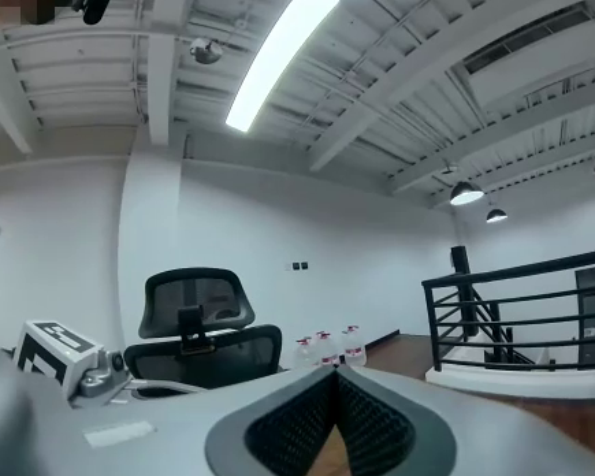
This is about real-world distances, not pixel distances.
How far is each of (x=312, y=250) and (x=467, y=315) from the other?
7.128 ft

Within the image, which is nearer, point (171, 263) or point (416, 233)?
point (171, 263)

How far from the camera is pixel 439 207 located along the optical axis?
4908 mm

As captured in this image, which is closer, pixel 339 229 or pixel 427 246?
pixel 339 229

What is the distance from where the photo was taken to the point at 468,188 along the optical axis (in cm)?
222.8

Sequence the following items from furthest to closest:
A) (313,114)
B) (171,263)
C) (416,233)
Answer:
(416,233), (313,114), (171,263)

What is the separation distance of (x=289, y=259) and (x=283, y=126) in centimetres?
162.8

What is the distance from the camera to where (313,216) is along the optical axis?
2.84 m

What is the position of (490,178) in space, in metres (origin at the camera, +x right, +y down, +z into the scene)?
(4.300, -1.530, 3.433)

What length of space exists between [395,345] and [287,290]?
1877 millimetres

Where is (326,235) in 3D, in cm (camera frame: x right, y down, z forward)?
(39.6, -3.3, 286.7)

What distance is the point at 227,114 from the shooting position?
1.48 meters

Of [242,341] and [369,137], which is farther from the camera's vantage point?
[369,137]

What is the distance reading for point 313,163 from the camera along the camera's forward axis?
278.1 centimetres

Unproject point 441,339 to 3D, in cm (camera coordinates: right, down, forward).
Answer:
(132.0, 94.7, 148.0)

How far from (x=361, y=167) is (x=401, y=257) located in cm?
182.3

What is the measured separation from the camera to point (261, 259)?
7.805ft

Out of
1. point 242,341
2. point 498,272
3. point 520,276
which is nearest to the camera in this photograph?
point 242,341

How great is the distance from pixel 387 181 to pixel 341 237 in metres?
1.88

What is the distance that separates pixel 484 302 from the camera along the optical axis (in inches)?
44.44

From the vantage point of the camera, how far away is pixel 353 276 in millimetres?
2903

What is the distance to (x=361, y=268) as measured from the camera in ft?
9.91

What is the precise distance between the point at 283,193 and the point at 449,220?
16.890 feet
